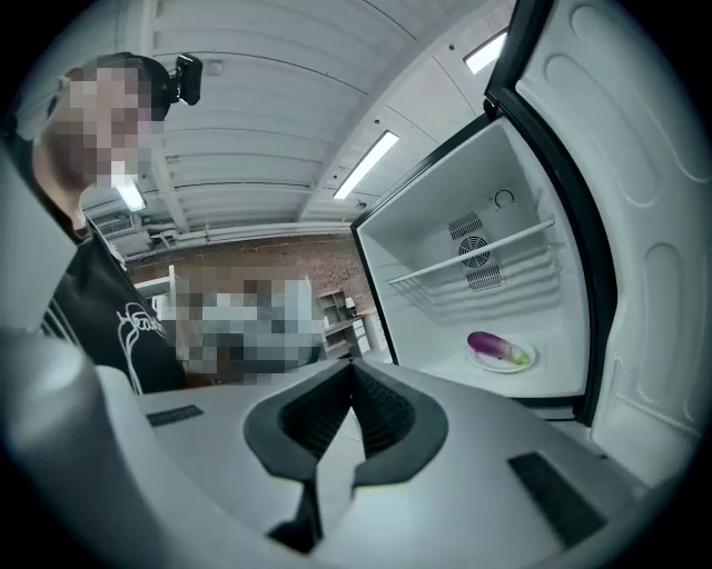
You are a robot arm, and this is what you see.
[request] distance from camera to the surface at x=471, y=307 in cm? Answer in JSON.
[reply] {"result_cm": 43.0}
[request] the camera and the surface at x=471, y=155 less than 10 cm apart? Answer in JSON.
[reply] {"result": false}
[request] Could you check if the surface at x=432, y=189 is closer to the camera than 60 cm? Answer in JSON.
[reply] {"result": true}
